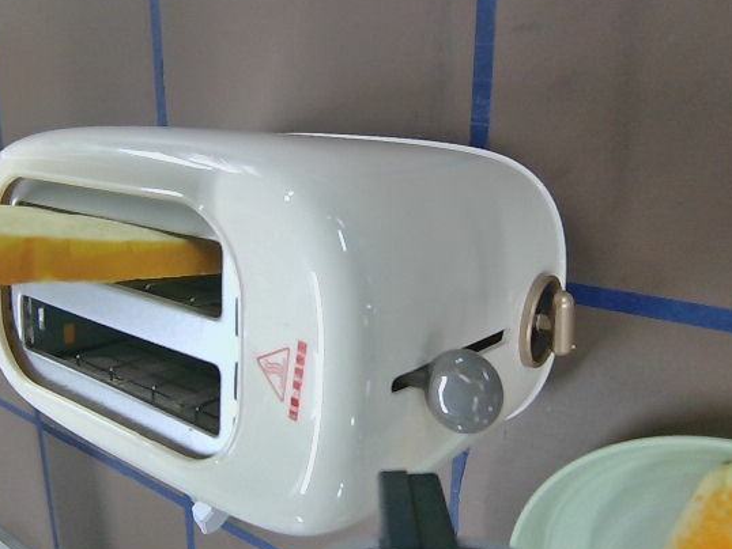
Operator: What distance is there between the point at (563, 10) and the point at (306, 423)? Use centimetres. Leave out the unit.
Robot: 21.2
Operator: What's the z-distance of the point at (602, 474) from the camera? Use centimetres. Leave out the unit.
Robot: 29.4
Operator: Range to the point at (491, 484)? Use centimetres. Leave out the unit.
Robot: 34.9
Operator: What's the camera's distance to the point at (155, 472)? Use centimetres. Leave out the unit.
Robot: 23.5
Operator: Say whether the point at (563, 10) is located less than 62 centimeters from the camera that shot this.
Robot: yep
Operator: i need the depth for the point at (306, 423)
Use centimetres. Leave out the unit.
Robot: 18.3
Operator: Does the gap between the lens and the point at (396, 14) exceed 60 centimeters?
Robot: nope
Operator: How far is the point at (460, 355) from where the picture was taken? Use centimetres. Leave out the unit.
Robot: 18.6
